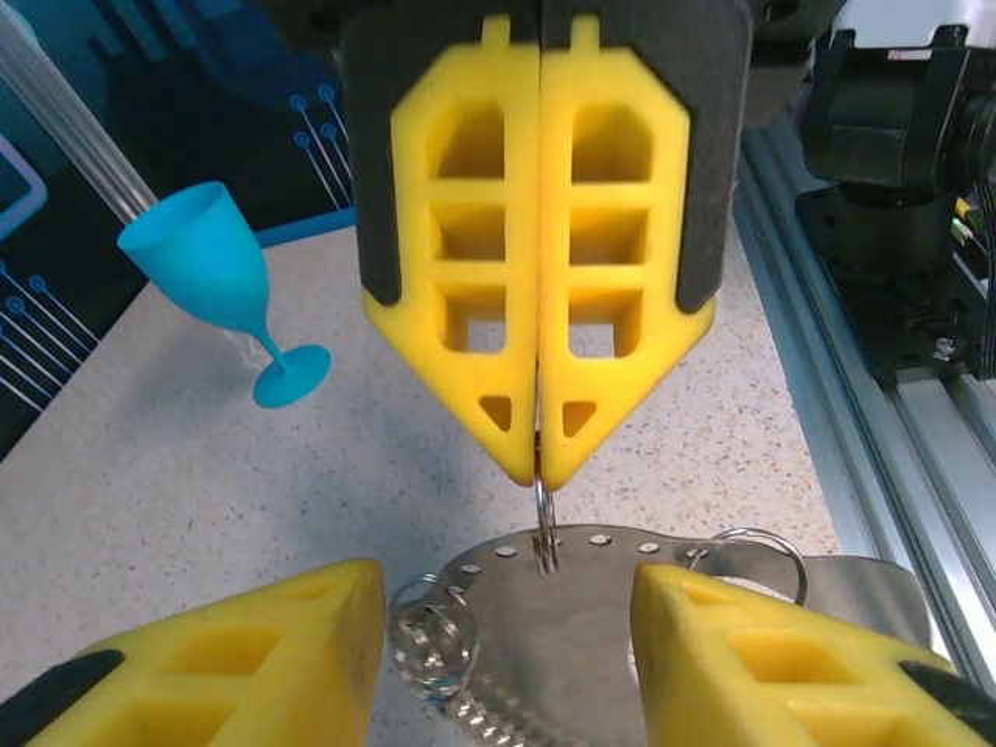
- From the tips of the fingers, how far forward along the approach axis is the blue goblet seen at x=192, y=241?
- 32 cm
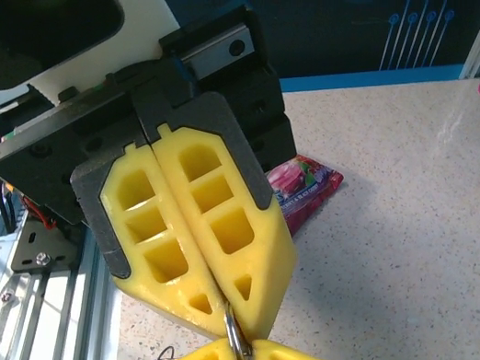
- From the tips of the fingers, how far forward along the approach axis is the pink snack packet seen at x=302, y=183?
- 35 cm
